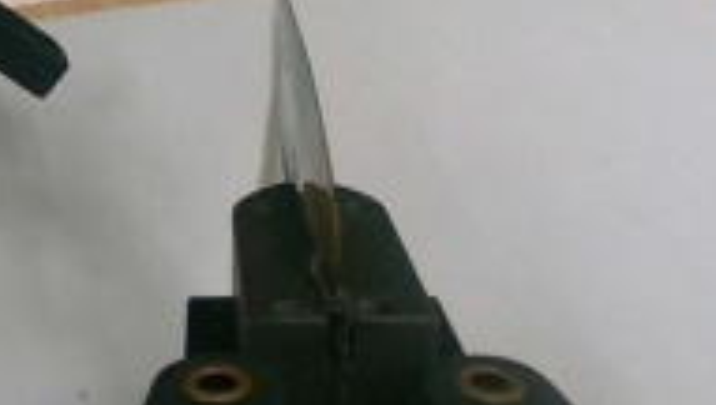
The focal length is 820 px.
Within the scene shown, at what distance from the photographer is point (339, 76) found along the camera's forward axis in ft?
1.248

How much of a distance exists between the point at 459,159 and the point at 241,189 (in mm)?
95

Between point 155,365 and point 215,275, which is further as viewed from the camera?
point 215,275

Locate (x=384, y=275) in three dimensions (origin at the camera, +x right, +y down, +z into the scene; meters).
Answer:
(0.002, 0.008, 0.091)

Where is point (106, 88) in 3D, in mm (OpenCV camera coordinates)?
(-114, -52, 356)

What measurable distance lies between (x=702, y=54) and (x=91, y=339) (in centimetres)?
32.1

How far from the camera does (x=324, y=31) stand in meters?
0.399

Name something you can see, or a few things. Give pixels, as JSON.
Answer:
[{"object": "pouch", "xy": [290, 76]}]

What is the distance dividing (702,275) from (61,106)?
0.890 ft

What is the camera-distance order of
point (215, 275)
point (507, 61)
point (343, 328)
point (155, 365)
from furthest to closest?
point (507, 61), point (215, 275), point (155, 365), point (343, 328)

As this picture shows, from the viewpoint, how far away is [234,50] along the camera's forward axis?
0.383 metres

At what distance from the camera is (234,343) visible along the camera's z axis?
0.089 metres

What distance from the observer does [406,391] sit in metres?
0.083

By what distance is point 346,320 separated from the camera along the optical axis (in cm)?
8.2

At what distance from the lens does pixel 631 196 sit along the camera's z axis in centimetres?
35.8

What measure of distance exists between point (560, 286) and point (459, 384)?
0.851 ft

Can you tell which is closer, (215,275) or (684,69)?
(215,275)

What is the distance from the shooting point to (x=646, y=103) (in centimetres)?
39.6
